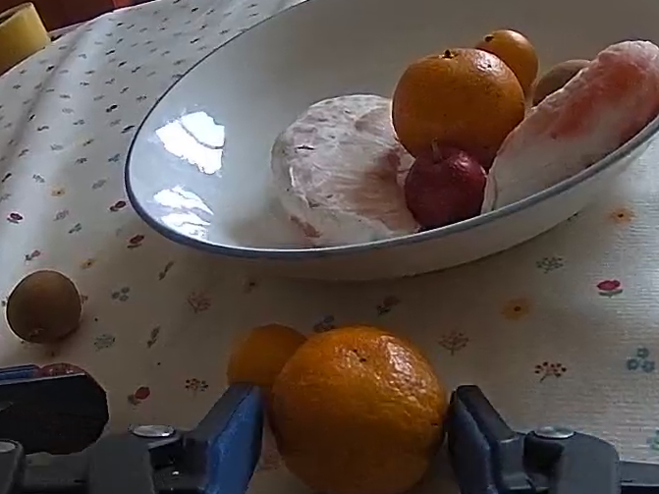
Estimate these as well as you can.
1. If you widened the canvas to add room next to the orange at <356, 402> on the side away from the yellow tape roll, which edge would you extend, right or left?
Right.
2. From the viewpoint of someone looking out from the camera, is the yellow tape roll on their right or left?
Left.
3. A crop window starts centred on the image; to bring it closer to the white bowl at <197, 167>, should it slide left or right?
Left.
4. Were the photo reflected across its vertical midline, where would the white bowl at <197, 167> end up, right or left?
Right.
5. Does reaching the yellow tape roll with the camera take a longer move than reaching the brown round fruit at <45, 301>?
Yes.
